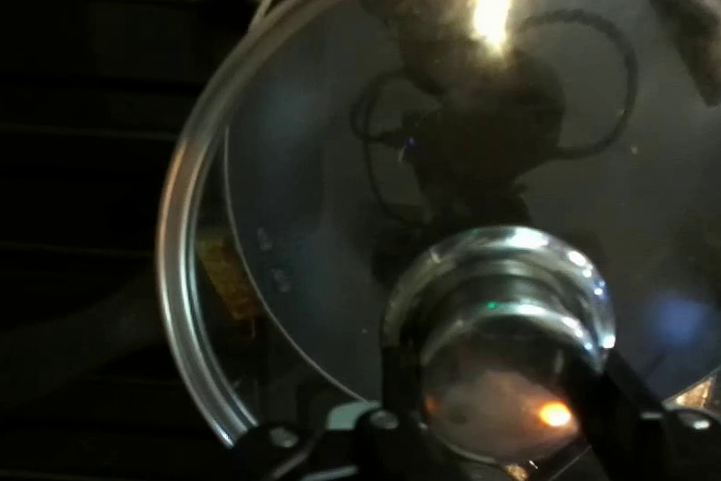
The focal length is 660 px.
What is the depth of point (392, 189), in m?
0.18
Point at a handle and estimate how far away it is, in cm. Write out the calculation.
Position in the image: (15, 366)
Opposite edges: (15, 330), (43, 395)
Apparent size = √((43 − 15)² + (395 − 330)²) = 71 px
Physical size ≈ 2.7 cm
Depth = focal length × physical size ÷ apparent size = 660 × 2.7 ÷ 71 = 25.1 cm
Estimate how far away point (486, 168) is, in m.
0.18
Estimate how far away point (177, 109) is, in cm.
31.7
